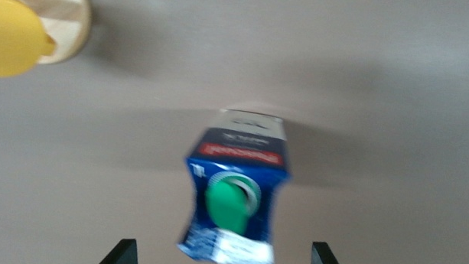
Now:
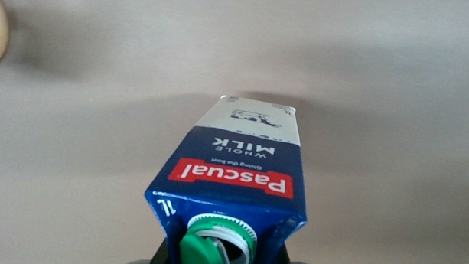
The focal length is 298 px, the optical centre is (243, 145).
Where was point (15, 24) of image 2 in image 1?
[97, 19]
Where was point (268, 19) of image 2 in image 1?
[340, 37]
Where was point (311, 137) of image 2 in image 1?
[365, 155]
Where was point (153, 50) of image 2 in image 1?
[224, 56]
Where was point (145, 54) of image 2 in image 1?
[216, 59]
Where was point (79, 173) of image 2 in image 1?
[134, 166]
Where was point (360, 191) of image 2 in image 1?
[407, 213]
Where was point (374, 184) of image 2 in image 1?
[421, 207]
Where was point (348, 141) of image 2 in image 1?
[402, 163]
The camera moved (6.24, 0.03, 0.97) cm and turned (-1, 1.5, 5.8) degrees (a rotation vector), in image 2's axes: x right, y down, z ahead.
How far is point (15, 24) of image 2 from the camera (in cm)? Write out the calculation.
Same point in image 1: (97, 19)
Lens distortion: small
Without the rotation = (97, 19) rotated by (1, -1.5, -5.8) degrees = (74, 27)
Disparity in x = 74 - 15 = 59 px
Pixels from centre = 74 - 243 = -169 px
Depth = (focal length * move right - pixels from centre * move ahead) / disparity = (298 * 6.24 - (-169) * 0.97) / 59 = (1859.52 - (-163.93)) / 59 = 2023.45 / 59 = 34.3 cm
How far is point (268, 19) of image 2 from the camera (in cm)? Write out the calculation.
Same point in image 1: (340, 37)
Lens distortion: small
Without the rotation = (340, 37) rotated by (1, -1.5, -5.8) degrees = (320, 23)
Disparity in x = 320 - 268 = 52 px
Pixels from centre = 320 - 243 = 77 px
Depth = (focal length * move right - pixels from centre * move ahead) / disparity = (298 * 6.24 - 77 * 0.97) / 52 = (1859.52 - 74.69) / 52 = 1784.83 / 52 = 34.3 cm
